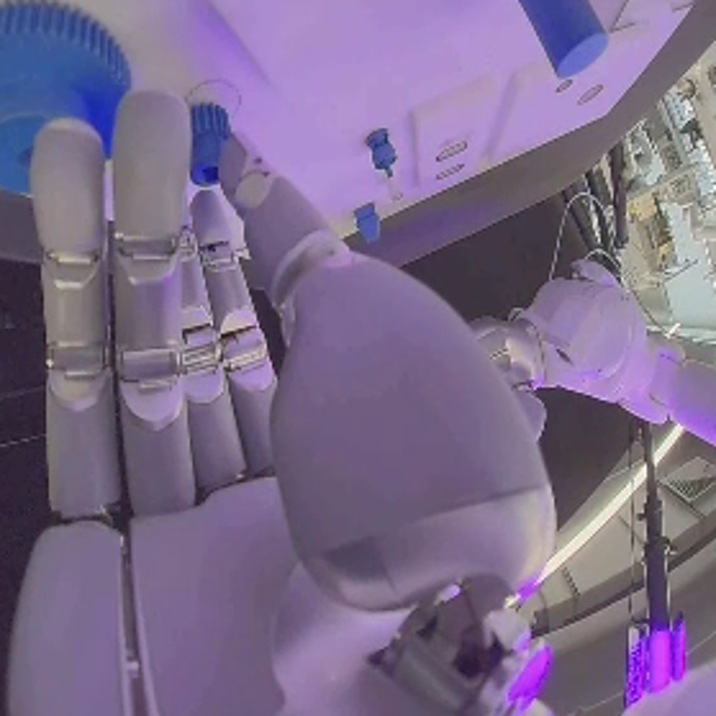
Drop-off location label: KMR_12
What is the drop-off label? KMR_12
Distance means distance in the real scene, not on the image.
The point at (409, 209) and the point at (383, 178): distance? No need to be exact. 11 centimeters.
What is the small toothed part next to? It is next to the tip of the robot hand's thumb.
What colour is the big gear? The big gear is blue.
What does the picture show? A pale robotic hand reaches toward a light surface holding blue gears and other blue parts, with another robotic hand or arm in the background.
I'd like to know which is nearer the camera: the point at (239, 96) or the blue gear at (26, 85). The blue gear at (26, 85).
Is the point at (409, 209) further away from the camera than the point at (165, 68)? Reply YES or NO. YES.
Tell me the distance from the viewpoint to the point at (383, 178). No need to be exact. 24 centimeters.
